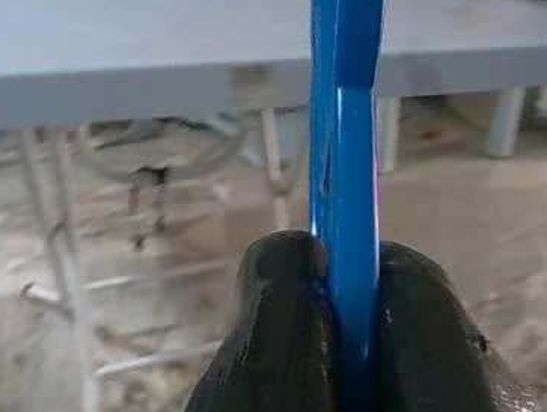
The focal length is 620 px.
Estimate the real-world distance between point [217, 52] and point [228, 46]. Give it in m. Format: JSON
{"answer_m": 0.016}
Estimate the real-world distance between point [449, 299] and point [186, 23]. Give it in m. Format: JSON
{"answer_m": 0.497}
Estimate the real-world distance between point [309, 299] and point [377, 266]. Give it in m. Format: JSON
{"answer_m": 0.010}
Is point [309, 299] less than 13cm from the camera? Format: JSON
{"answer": true}
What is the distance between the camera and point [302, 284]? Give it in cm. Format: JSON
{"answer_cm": 7.6}
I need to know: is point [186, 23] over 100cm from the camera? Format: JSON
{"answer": false}
